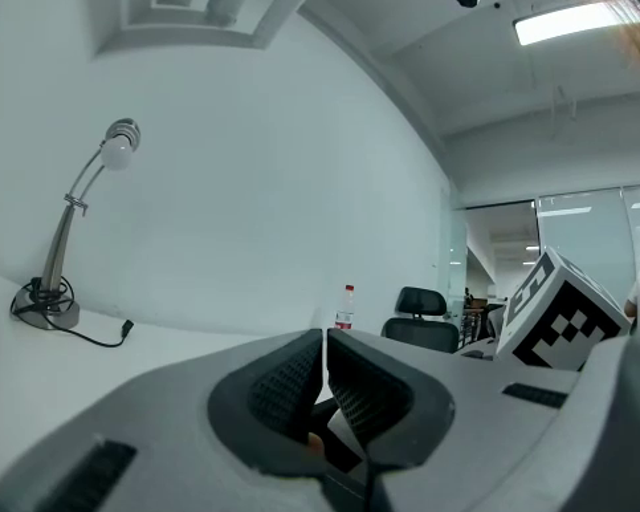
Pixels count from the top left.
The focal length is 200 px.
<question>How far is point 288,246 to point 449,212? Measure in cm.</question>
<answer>Approximately 200.1 cm.</answer>
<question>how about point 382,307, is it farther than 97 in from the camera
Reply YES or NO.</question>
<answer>NO.</answer>
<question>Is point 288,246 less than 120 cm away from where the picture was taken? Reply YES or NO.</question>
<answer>YES.</answer>
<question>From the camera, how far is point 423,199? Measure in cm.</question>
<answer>Approximately 150.1 cm.</answer>
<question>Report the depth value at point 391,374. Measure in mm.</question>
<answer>Approximately 65 mm.</answer>
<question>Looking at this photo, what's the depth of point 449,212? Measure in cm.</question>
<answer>Approximately 192.8 cm.</answer>
